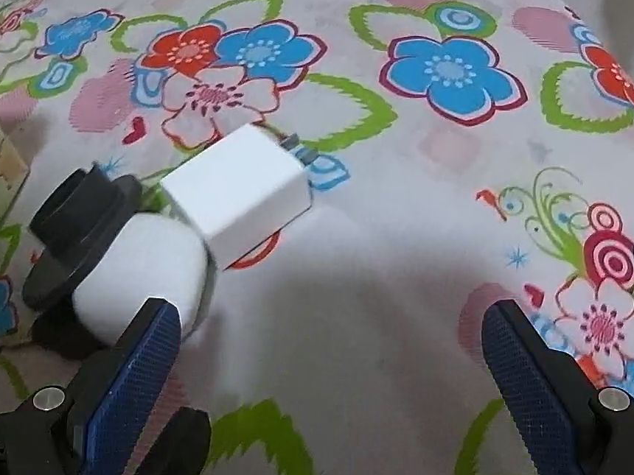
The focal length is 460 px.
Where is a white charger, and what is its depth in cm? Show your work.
Pixel: (245, 187)
Opposite edges: (190, 225), (293, 155)
Size in pixels = √((293 − 190)² + (225 − 155)²) = 125 px
Physical size ≈ 4.6 cm
Distance = focal length × physical size ÷ size in pixels = 460 × 4.6 ÷ 125 = 16.9 cm
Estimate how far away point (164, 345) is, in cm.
10.2
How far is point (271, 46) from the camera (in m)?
0.270
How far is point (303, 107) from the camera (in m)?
0.229
